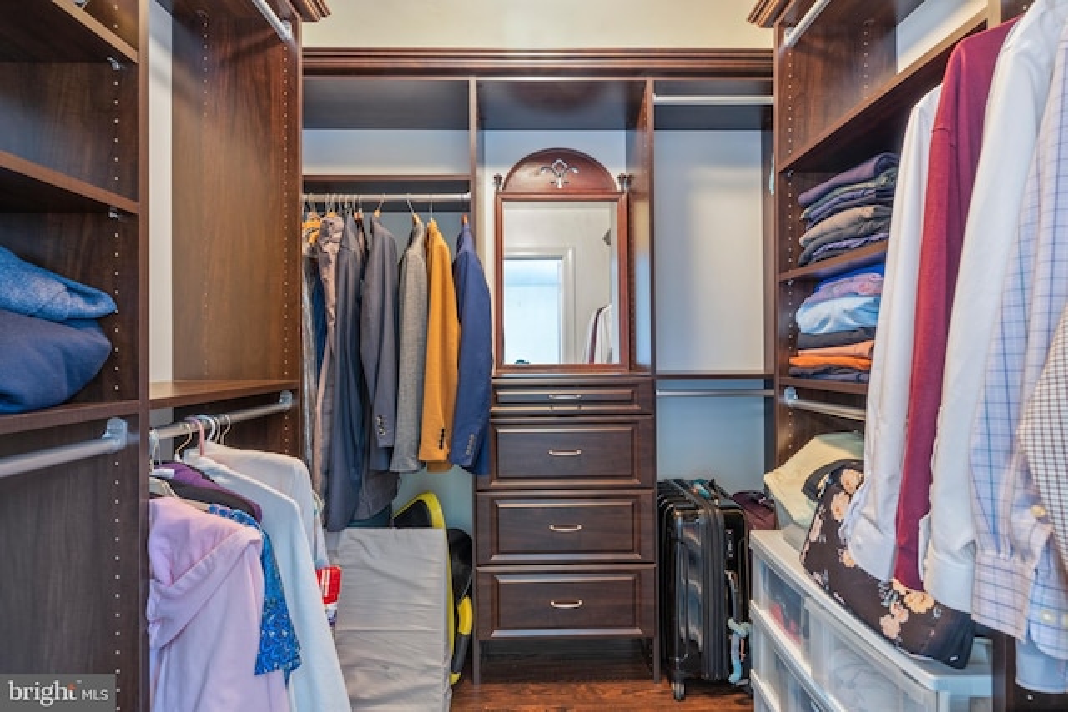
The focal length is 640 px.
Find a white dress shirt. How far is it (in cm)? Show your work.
Location: (893, 357)
Opposite edges: (866, 571), (926, 94)
Span in the image = √((926 - 866)² + (571 - 94)²) = 481 px
True span ≈ 82.6 cm
Depth = focal length × true span / span in the image = 640 × 82.6 / 481 = 109.9 cm
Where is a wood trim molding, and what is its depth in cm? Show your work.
Location: (538, 64)
Opposite edges: (304, 60), (771, 64)
Span in the image = √((771 - 304)² + (64 - 60)²) = 467 px
True span ≈ 146.0 cm
Depth = focal length × true span / span in the image = 640 × 146.0 / 467 = 200.1 cm
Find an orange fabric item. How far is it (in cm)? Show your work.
Location: (439, 357)
Opposite edges: (436, 224), (436, 471)
Span in the image = 471 - 224 = 247 px
True span ≈ 73.2 cm
Depth = focal length × true span / span in the image = 640 × 73.2 / 247 = 189.7 cm
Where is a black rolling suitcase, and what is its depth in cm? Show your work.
Location: (703, 584)
Opposite edges: (696, 481), (710, 681)
Span in the image = √((710 - 696)² + (681 - 481)²) = 200 px
True span ≈ 61.6 cm
Depth = focal length × true span / span in the image = 640 × 61.6 / 200 = 197.1 cm
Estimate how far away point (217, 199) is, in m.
1.715
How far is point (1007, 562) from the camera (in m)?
0.897
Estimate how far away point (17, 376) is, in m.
0.957
